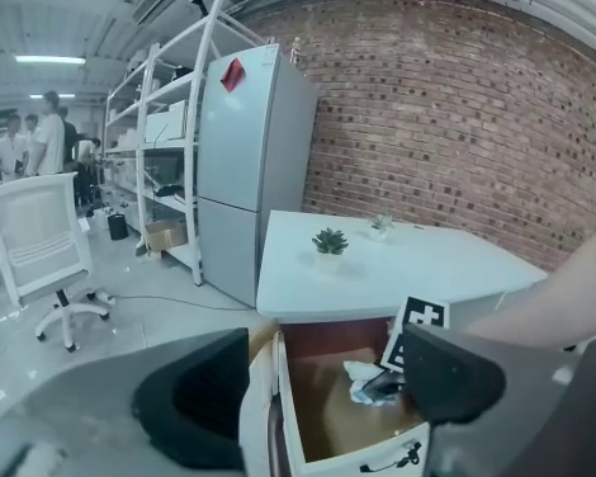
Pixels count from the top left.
I'd like the distance from the camera to the wad. [cm]
If it isn't there, say 'unknown'. -> 27.0 centimetres
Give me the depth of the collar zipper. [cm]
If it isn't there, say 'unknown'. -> unknown
Between the small potted plant at <327, 241> and pixel <362, 359>, how far is it? [cm]
If it isn't there, say 'unknown'. -> 35.0 centimetres
